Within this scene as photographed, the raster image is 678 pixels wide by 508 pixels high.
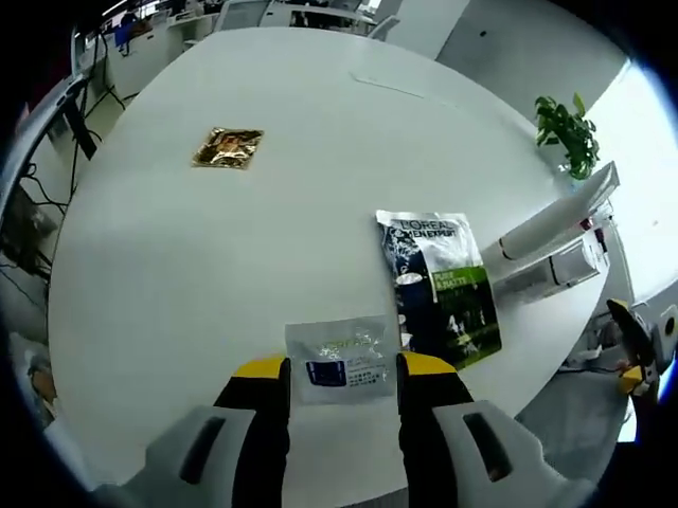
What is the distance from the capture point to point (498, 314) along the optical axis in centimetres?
19.7

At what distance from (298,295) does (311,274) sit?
19 millimetres

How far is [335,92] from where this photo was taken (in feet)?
0.935

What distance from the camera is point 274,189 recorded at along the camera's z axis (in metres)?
0.188

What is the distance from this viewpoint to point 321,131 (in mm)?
234

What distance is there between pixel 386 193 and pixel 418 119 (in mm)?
208

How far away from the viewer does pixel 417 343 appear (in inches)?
6.37

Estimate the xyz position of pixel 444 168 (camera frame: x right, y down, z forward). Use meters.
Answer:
(0.137, -0.115, 0.267)

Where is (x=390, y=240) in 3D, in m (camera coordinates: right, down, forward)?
(0.041, -0.011, 0.190)

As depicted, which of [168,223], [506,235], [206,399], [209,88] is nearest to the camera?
[206,399]

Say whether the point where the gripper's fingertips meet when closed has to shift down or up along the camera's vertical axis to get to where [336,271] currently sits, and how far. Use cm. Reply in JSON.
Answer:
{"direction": "up", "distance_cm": 3.7}

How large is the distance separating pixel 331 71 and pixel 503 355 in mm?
522

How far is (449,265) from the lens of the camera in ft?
0.641

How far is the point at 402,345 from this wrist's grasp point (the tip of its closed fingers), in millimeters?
63

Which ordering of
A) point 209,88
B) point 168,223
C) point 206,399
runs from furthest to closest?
point 209,88 → point 168,223 → point 206,399

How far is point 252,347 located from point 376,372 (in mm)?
84

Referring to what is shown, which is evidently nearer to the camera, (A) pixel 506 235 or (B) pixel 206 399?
(B) pixel 206 399

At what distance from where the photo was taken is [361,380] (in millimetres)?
113

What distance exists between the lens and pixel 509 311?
0.203m

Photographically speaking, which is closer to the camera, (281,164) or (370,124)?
(281,164)

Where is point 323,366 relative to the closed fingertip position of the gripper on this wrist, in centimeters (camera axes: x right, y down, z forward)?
(-0.8, 1.1, -1.3)

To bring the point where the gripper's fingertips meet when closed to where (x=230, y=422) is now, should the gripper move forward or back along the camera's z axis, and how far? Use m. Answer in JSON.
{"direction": "back", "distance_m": 0.075}

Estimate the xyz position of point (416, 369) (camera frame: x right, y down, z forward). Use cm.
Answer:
(3.2, 5.0, 8.4)

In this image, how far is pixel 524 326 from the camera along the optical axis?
0.203m

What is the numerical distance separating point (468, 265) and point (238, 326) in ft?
0.696

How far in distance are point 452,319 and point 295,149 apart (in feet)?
0.740

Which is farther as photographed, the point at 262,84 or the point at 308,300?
the point at 262,84
